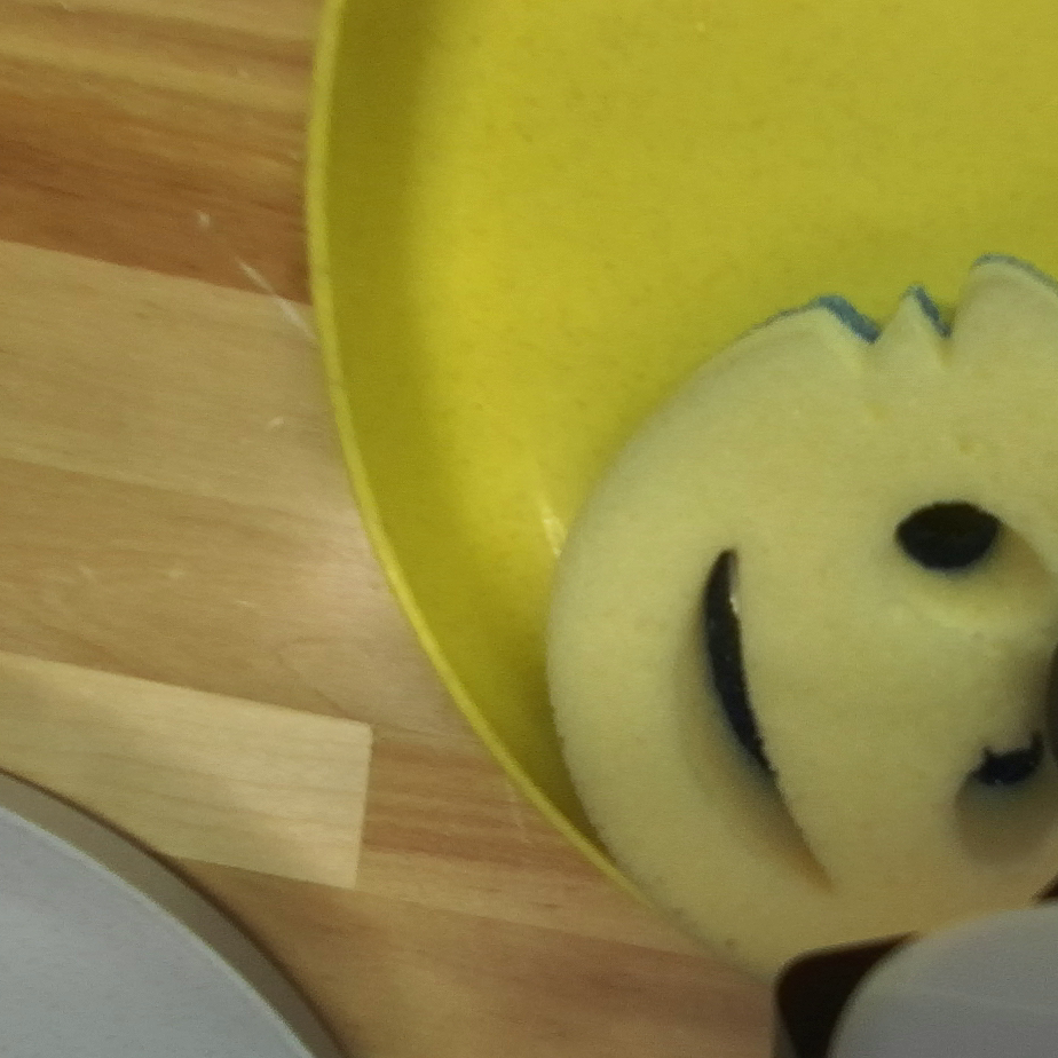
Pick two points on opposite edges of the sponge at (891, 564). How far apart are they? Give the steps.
Real size ≈ 10.2 cm
Opposite edges: (697, 931), (1044, 276)
Apparent size = √((1044 - 697)² + (931 - 276)²) = 741 px
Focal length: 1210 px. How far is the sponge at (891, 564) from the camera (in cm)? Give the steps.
Depth = focal length × real size / apparent size = 1210 × 10.2 / 741 = 16.7 cm
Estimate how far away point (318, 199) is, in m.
0.165
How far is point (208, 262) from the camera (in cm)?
19.4
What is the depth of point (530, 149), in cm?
18.4
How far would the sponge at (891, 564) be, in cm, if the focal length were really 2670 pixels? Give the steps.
Depth = focal length × real size / apparent size = 2670 × 10.2 / 741 = 36.8 cm
